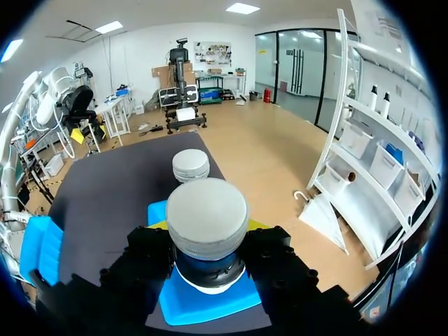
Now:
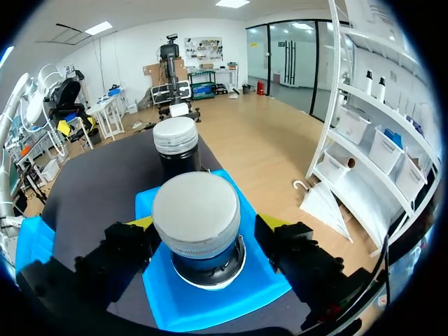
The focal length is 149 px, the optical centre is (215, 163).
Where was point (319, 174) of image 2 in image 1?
[320, 186]
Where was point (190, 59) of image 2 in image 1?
[199, 63]
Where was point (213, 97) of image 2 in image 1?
[220, 103]
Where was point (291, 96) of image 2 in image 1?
[297, 105]
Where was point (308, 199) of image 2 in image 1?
[307, 210]
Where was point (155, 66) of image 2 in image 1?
[163, 68]
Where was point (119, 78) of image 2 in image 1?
[127, 78]
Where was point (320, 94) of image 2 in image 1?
[325, 104]
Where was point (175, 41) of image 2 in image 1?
[184, 45]
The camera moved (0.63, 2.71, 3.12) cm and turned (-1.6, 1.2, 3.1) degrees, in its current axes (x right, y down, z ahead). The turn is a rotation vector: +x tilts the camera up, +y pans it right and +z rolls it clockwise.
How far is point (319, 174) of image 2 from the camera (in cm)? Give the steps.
Same point in image 1: (320, 186)
Lens distortion: too large to triangulate
Depth by eye ≈ 114.5 cm
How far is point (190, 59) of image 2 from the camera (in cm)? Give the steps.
Same point in image 1: (199, 63)
Lens distortion: too large to triangulate
Depth by eye ≈ 331.1 cm
